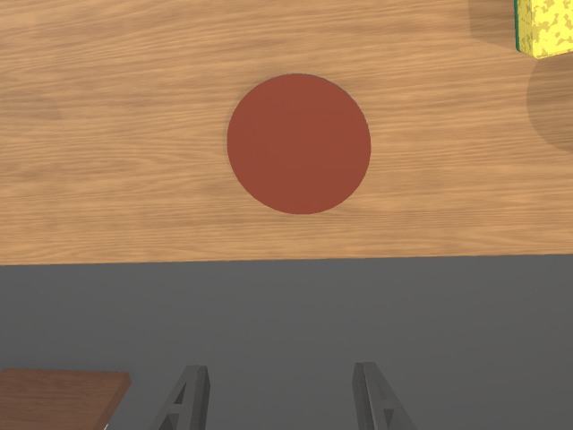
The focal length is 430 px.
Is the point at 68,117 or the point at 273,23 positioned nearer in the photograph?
the point at 273,23

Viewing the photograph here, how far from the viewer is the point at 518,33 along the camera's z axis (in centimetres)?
24.9

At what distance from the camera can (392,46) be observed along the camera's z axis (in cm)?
26.7

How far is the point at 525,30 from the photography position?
23.4 centimetres

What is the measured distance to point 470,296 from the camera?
1.254 metres

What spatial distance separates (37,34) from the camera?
0.300 meters

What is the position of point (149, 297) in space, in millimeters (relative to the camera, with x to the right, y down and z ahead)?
(-461, 278, 1456)

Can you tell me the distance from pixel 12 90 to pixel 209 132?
0.496 ft

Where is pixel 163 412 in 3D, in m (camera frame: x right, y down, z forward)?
(-0.033, 0.054, 0.118)

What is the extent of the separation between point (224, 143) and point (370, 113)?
10.5 centimetres

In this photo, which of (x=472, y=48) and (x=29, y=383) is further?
(x=29, y=383)

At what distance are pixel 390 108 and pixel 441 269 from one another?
3.409ft

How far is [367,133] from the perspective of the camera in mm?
290

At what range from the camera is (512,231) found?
309 millimetres

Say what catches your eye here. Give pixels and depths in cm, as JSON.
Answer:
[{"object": "coaster", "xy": [299, 143], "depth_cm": 30.1}]

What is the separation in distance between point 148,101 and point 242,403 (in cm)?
152.9

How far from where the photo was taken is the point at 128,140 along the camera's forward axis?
1.067 ft
